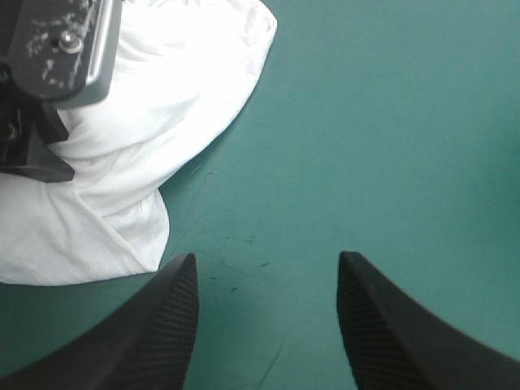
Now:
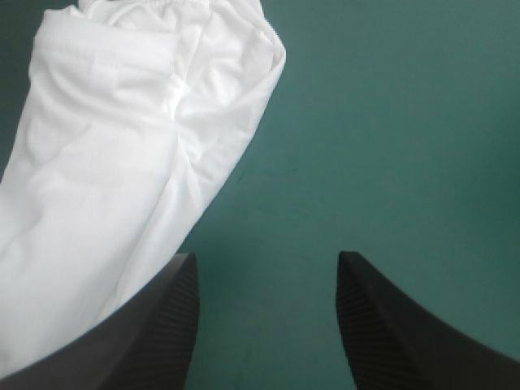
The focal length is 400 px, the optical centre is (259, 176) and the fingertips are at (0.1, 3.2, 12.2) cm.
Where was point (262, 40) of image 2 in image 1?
[259, 12]
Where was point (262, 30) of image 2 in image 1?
[258, 7]
